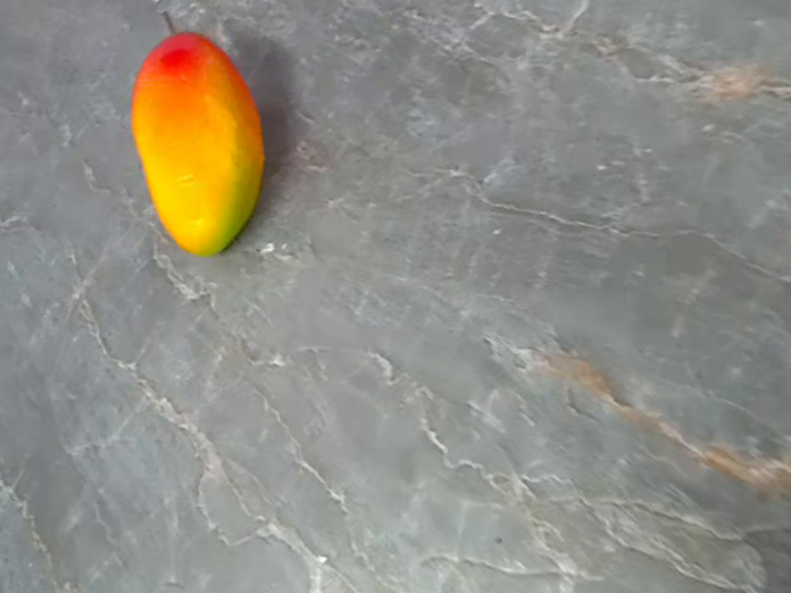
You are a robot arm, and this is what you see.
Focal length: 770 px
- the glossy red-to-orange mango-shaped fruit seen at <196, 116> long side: 0.08 meters
